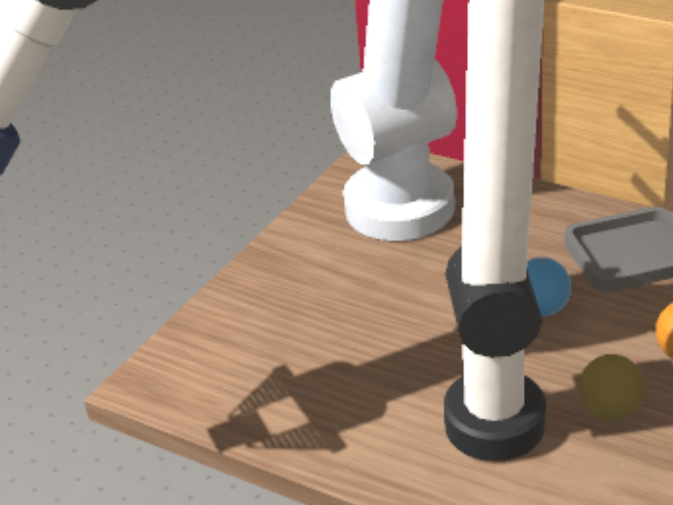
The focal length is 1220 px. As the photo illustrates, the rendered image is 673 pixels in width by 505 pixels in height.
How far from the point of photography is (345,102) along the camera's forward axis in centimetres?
132.0

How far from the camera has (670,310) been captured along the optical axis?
1.157 m

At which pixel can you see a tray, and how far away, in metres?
(632, 249), 1.321 metres

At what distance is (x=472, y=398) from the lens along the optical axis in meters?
1.086

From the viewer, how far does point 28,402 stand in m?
2.545

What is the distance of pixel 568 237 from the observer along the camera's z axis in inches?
52.19

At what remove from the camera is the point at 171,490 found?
2313 millimetres

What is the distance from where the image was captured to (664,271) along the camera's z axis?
1271 mm

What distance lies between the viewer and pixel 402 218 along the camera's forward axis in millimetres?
1355

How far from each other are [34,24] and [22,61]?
30 millimetres

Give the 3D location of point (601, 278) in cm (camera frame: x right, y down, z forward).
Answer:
(27.7, 2.8, 126.3)

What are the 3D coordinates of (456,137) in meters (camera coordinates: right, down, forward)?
(0.258, -0.245, 2.591)
